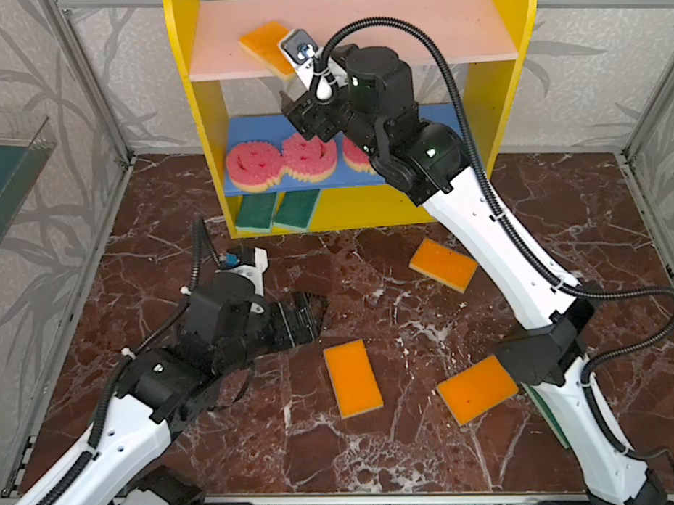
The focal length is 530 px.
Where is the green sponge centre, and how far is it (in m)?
(295, 213), 1.095 m
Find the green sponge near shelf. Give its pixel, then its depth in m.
(255, 210), 1.097 m
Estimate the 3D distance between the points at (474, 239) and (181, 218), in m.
0.74
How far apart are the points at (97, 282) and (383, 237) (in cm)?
55.9
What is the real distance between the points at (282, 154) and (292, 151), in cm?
2.0
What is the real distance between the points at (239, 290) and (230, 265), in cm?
10.7
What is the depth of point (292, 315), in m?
0.69
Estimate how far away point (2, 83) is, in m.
0.86
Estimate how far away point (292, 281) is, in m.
1.02
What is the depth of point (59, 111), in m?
1.03
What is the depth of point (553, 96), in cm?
117.8
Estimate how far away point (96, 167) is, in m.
1.19
